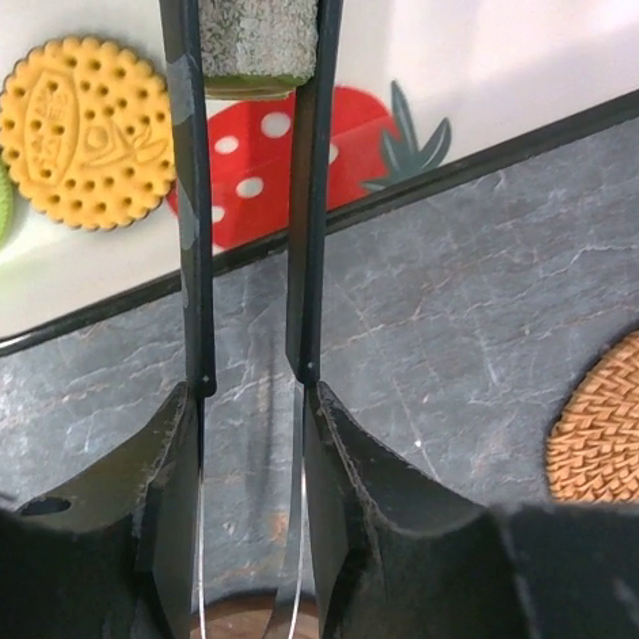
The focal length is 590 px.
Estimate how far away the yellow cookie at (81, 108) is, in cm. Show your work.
True size ≈ 4.8 cm
Edge pixels: (76, 38), (92, 228)
Size in pixels = sqrt((92 - 76)^2 + (228 - 38)^2) = 191 px
Depth = focal length * true size / size in pixels = 590 * 4.8 / 191 = 14.8 cm
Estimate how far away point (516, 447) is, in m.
0.21
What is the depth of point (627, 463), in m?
0.20
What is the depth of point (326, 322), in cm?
18.7
